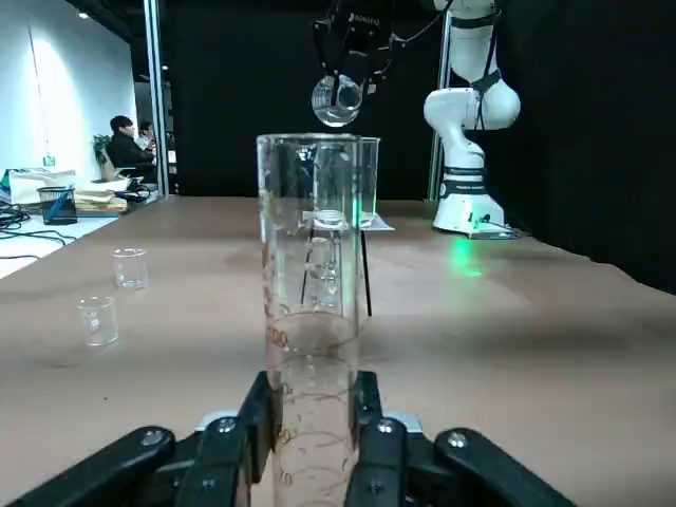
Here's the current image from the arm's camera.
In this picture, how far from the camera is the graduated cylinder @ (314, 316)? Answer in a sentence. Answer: Measured from the camera, the graduated cylinder @ (314, 316) is 123 millimeters away.
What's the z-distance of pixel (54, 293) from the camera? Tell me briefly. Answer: The depth at pixel (54, 293) is 634 millimeters.
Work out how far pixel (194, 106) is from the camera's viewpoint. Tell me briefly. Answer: From the lens, pixel (194, 106) is about 1612 millimeters away.
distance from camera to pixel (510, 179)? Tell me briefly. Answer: Pixel (510, 179) sits 1282 millimeters from the camera.
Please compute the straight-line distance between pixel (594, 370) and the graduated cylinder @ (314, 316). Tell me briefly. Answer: From pixel (594, 370) to the graduated cylinder @ (314, 316) it is 466 millimeters.
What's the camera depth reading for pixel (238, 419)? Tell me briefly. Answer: The depth at pixel (238, 419) is 115 millimeters.
